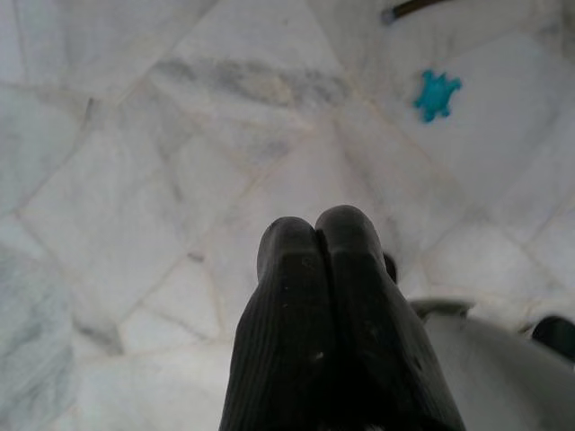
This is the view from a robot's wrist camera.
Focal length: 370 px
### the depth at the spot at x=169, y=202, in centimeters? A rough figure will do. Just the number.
68

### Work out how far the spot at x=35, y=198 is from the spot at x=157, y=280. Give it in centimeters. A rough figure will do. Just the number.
31

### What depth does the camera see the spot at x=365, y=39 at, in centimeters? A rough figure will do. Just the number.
66

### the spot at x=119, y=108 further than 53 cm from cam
yes

